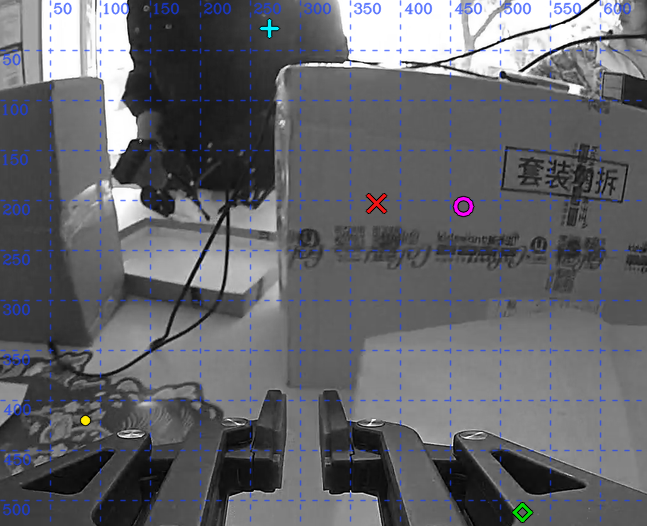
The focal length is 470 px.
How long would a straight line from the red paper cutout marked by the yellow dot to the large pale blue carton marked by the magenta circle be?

14.3 in

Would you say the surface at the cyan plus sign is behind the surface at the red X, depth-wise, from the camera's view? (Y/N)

Y

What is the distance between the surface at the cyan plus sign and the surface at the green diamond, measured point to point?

35.2 in

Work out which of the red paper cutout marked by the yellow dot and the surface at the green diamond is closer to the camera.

the surface at the green diamond

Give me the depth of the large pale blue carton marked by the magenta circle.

14.2 in

